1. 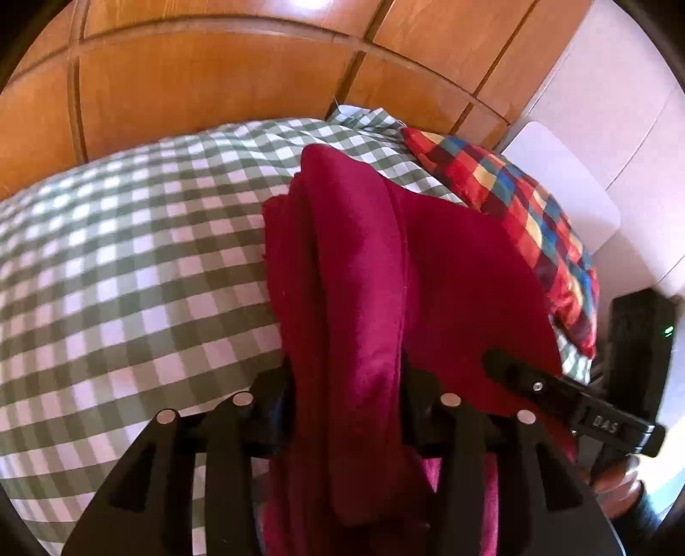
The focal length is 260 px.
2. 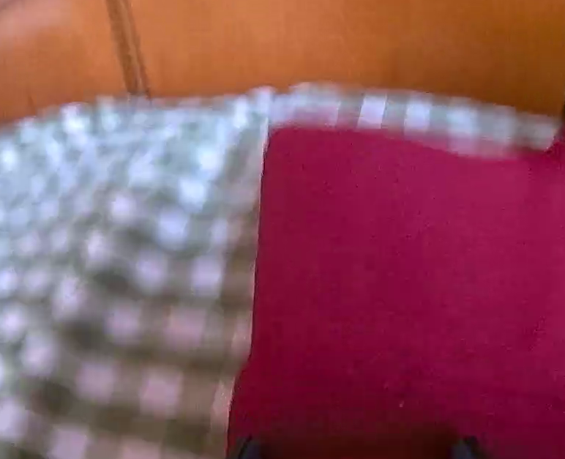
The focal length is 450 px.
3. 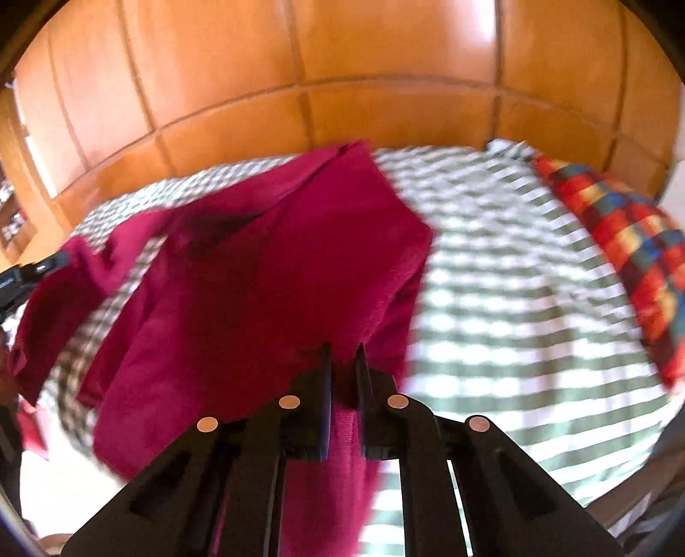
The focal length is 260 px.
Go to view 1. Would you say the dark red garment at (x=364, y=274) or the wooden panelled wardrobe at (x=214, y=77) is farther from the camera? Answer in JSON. {"result": "wooden panelled wardrobe"}
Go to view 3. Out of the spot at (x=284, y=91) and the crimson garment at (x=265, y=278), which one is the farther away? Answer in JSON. {"result": "spot at (x=284, y=91)"}
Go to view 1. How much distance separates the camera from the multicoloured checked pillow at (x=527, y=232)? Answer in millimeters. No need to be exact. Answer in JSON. {"result_mm": 288}
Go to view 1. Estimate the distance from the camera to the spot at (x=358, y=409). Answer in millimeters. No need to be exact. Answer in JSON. {"result_mm": 79}
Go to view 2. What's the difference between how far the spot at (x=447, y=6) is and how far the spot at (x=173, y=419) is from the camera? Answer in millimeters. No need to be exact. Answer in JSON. {"result_mm": 161}
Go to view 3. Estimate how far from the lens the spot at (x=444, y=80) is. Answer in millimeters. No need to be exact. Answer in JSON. {"result_mm": 366}
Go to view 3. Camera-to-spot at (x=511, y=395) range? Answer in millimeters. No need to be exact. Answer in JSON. {"result_mm": 153}
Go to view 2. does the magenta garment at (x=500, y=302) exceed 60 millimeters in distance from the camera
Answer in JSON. {"result": true}
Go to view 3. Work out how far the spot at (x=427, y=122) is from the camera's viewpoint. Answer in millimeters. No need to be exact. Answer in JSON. {"result_mm": 446}
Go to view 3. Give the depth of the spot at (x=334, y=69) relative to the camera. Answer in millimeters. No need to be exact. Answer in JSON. {"result_mm": 379}
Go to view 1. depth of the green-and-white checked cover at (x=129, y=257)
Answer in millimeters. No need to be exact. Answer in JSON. {"result_mm": 130}
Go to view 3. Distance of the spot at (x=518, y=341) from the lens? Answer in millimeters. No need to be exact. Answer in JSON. {"result_mm": 183}
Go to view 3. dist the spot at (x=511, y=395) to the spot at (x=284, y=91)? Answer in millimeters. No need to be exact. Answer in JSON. {"result_mm": 594}
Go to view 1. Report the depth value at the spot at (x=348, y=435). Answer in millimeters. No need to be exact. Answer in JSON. {"result_mm": 76}
